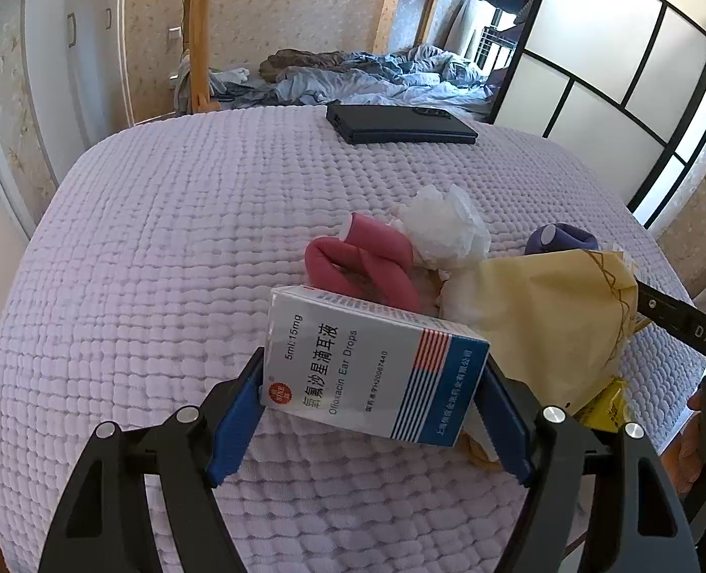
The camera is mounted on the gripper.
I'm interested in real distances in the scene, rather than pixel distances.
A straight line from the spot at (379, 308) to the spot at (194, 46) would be 38.7 in long.
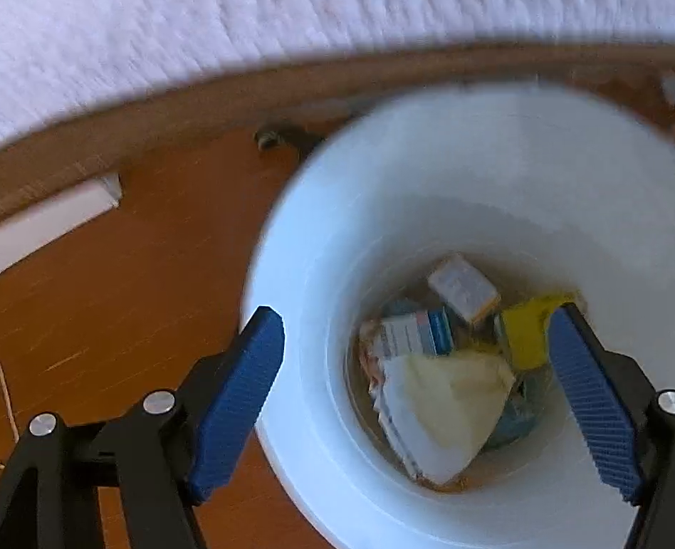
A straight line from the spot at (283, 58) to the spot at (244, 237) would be 33.5 in long.
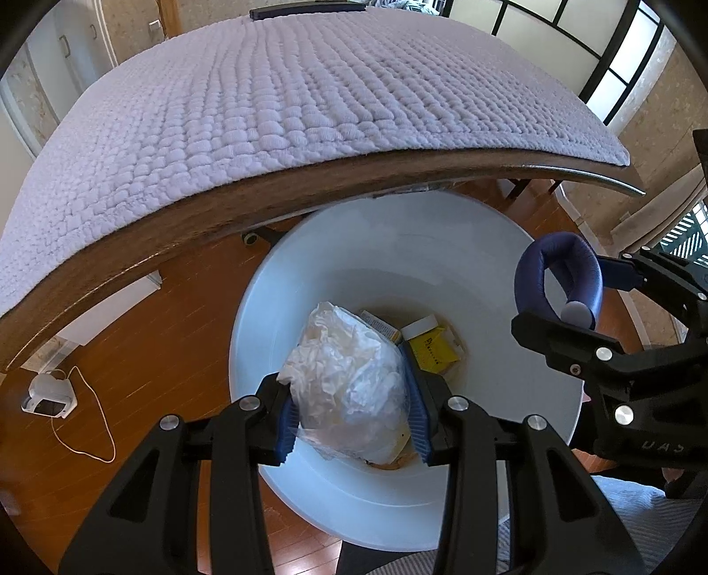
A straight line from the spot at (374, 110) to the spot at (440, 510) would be 10.5 in long.
